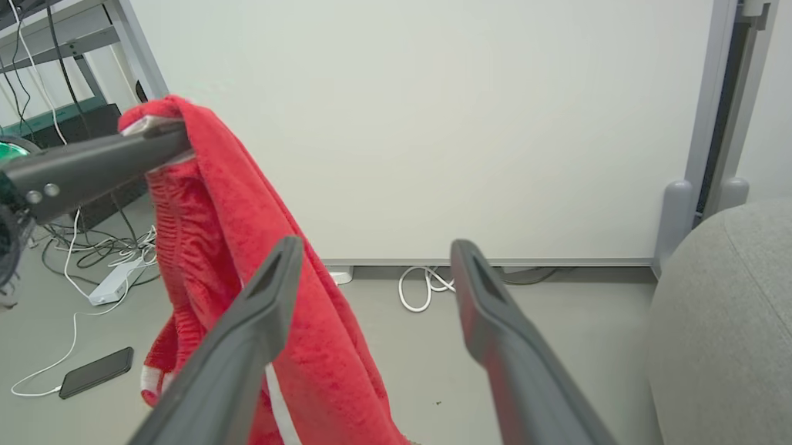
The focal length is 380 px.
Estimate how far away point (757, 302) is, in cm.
28.5
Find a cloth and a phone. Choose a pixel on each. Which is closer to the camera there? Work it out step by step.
Cloth: at (329, 443), depth ≈ 15.2 cm
Phone: at (102, 369), depth ≈ 85.4 cm
Depths: 15.2 < 85.4
Answer: cloth
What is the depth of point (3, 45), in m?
0.90
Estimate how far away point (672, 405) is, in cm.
37.5
